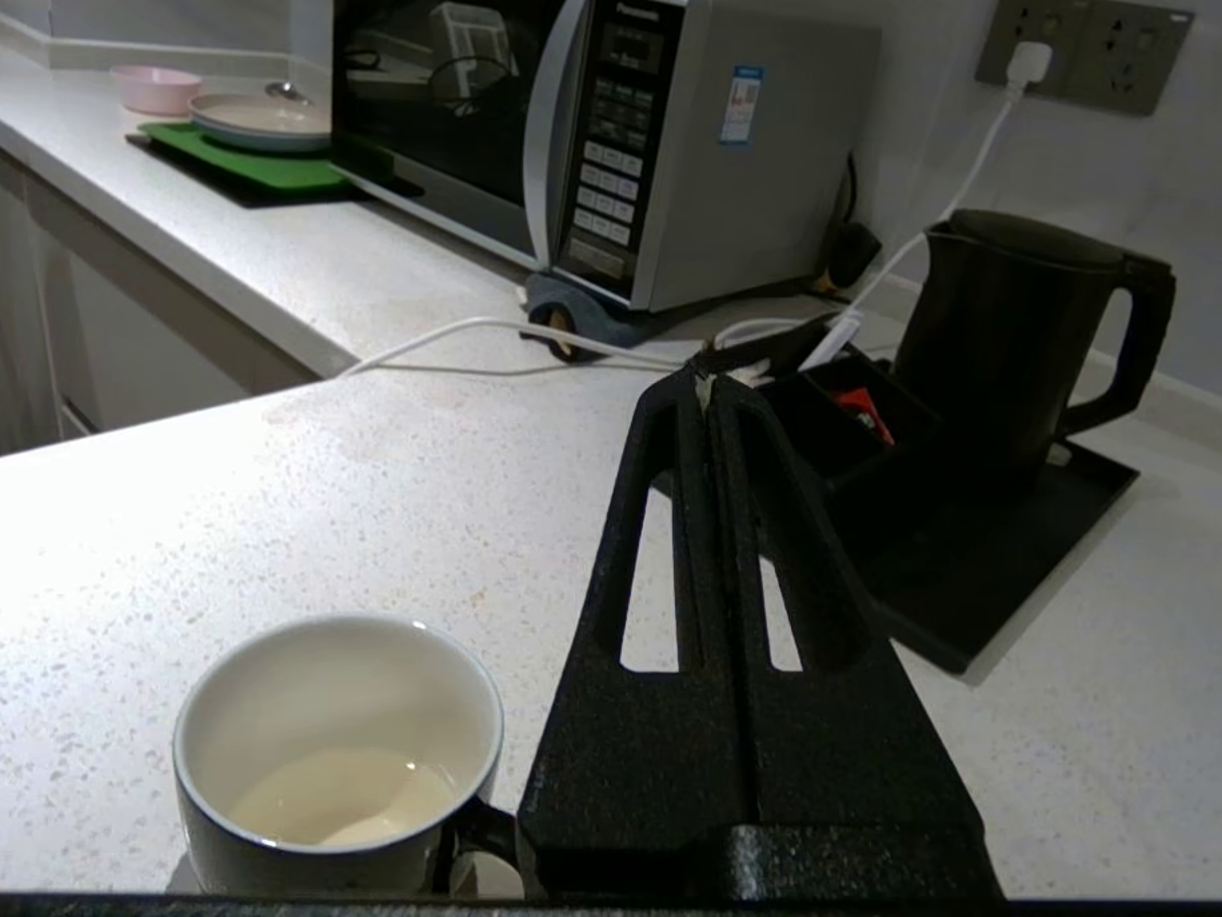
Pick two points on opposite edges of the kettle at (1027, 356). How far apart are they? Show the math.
Real span ~ 18.1 cm
Edge pixels: (909, 325), (1145, 388)
Span in pixels = sqrt((1145 - 909)**2 + (388 - 325)**2) = 244 px
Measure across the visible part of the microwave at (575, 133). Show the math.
Real span ~ 55.8 cm
Edge pixels: (334, 88), (841, 184)
Span in pixels = sqrt((841 - 334)**2 + (184 - 88)**2) = 516 px
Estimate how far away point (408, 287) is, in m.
0.807
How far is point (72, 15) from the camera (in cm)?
132.1
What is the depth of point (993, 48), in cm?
83.8
